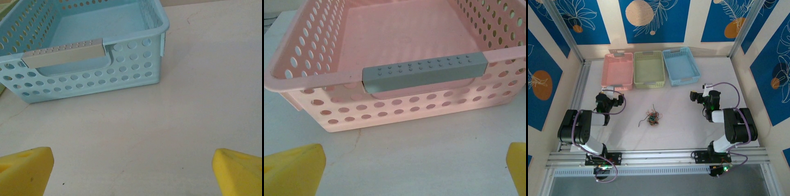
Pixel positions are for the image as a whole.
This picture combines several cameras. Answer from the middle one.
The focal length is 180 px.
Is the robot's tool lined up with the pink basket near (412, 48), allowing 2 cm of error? Yes.
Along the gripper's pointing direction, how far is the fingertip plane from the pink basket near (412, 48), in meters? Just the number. 0.184
